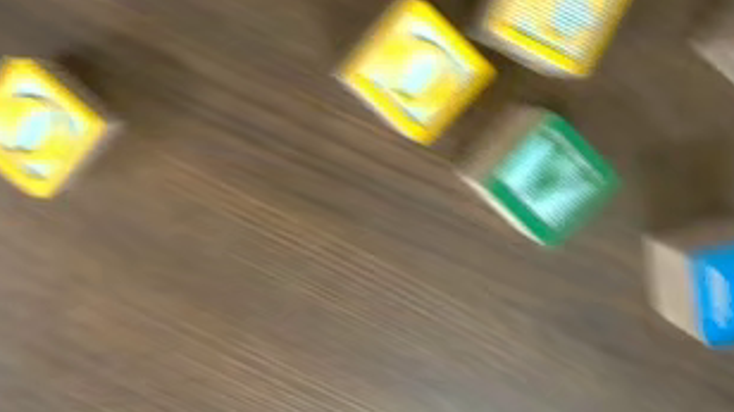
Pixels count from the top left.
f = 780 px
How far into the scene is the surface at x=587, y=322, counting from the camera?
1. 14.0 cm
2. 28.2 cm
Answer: 2.
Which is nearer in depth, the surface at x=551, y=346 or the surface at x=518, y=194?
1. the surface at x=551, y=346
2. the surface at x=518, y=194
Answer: 2.
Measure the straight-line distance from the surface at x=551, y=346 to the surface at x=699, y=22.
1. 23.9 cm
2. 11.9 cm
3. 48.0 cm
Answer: 2.
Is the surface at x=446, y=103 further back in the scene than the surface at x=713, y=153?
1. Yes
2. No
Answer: 2.
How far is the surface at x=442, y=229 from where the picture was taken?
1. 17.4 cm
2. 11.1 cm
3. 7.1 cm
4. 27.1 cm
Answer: 4.
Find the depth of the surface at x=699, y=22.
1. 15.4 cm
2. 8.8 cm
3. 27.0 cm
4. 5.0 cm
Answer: 3.
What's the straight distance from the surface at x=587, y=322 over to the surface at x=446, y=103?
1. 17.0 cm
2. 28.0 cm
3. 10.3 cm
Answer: 3.
